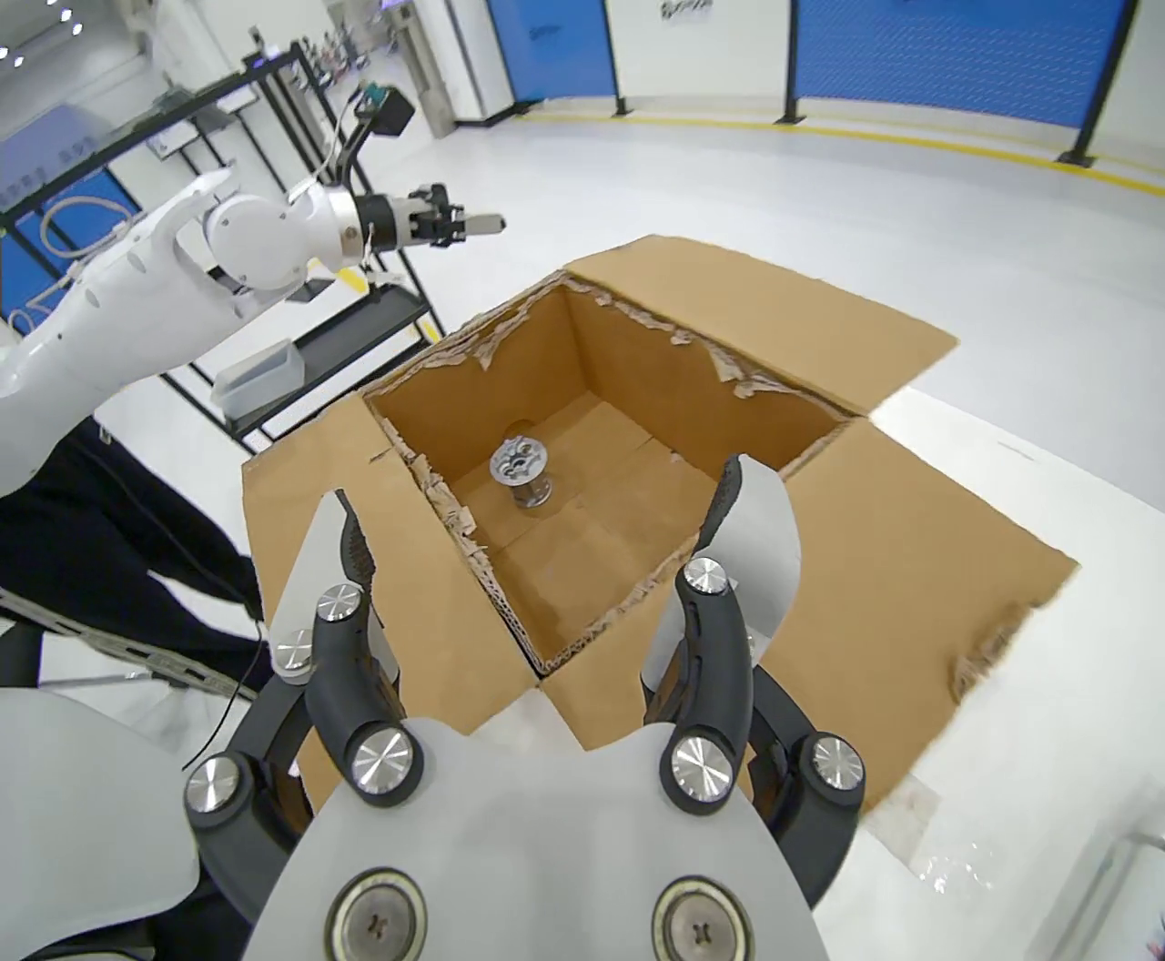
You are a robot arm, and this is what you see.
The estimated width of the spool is 5cm.
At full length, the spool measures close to 7cm.
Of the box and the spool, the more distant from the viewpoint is the spool.
